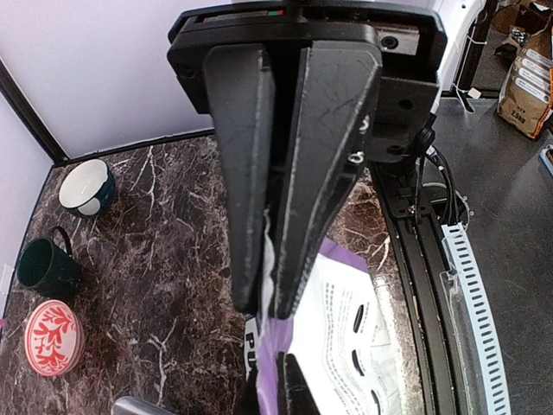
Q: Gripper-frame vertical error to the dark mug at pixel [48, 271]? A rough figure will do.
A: Down 135mm.
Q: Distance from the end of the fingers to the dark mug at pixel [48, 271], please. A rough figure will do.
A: 410mm.
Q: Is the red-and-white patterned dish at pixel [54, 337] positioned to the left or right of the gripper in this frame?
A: Left.
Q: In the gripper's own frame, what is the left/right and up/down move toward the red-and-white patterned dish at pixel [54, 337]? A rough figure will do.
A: Left 338mm / down 237mm.
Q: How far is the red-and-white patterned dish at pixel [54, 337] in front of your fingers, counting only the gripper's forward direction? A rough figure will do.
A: 173mm.
